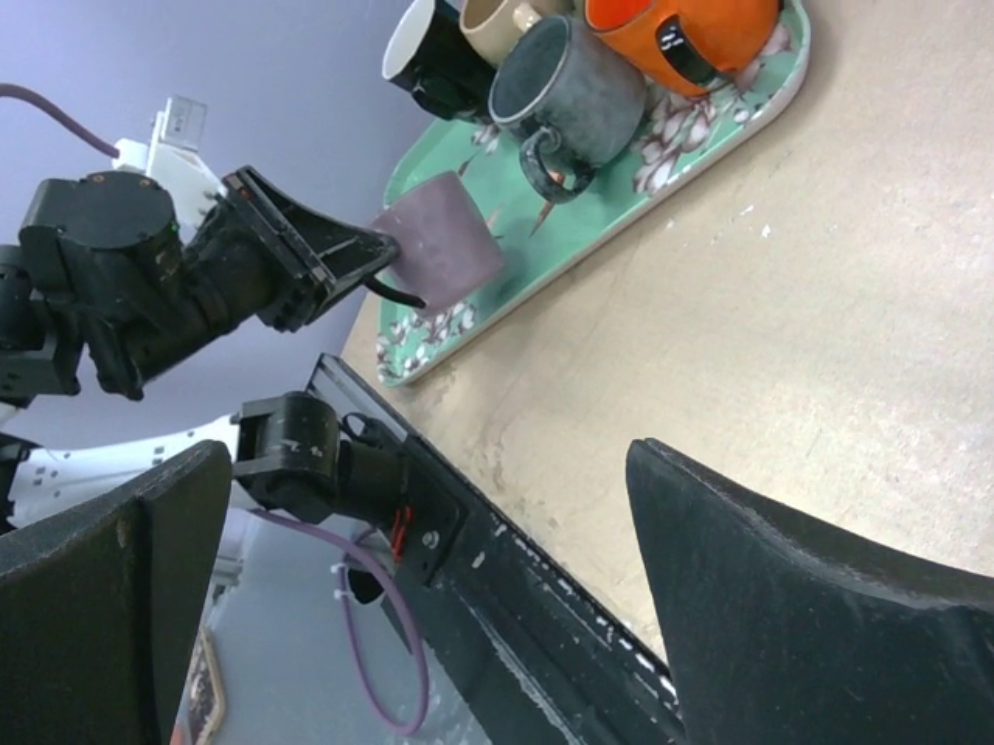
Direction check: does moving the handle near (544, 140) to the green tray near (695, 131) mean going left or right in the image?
Right.
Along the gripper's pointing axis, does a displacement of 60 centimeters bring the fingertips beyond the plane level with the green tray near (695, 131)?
Yes.
